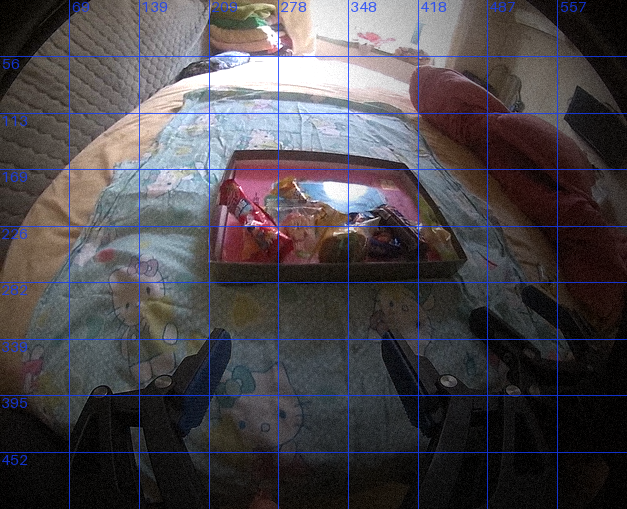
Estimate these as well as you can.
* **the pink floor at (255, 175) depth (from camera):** 34.0 cm
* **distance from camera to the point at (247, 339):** 19.9 cm
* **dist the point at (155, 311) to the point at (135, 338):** 3.5 cm
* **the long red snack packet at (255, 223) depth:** 22.6 cm
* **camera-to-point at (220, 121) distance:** 44.9 cm
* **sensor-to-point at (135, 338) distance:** 17.3 cm
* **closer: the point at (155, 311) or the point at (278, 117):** the point at (155, 311)
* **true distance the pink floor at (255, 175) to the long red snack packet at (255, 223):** 15.3 cm
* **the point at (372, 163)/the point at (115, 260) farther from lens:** the point at (372, 163)
